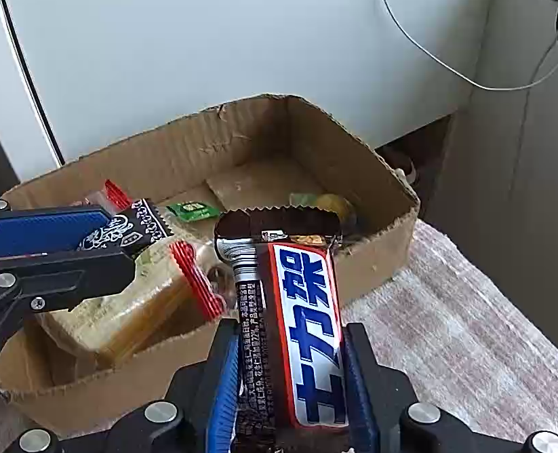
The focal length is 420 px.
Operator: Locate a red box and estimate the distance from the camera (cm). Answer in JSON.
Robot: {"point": null, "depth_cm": null}
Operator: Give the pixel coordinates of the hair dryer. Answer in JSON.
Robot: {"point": null}
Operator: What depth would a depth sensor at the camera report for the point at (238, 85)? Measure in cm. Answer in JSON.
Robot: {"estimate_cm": 39.2}
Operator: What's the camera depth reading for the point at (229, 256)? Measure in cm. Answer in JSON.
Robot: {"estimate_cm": 12.4}
